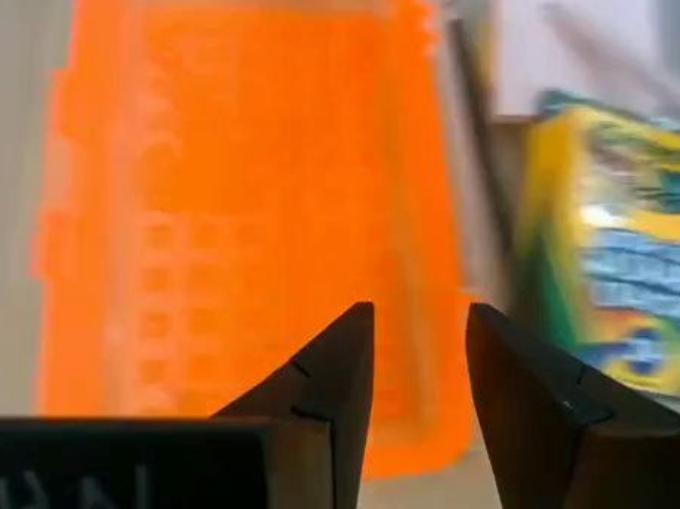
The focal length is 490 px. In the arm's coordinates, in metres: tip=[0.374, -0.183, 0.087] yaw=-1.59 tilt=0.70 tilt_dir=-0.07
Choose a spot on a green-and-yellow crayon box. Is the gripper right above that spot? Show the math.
Green-and-yellow crayon box: pixel (637, 263)
Going straight down, the gripper lands at: (395, 369)
Error right in the picture ~ 0.079 m
Error up in the picture ~ 0.031 m
Picture right, in the arm's axes = (cos(yaw), sin(yaw)) = (cos(-1.59), sin(-1.59)) = (-0.019, -1.000)
Picture up, in the arm's axes = (-sin(yaw), cos(yaw)) = (1.000, -0.019)
Move = error right * picture right + error up * picture up = 0.079 * (-0.019, -1.000) + 0.031 * (1.000, -0.019) = (0.029, -0.080) m
New position = tip + move = (0.374, -0.183) + (0.029, -0.080) = (0.403, -0.263) m
Length of the move = sqrt(0.029**2 + (-0.080)**2) = 0.085 m
Lined up (within 0.02 m)? 0.085 >= 0.02, so no
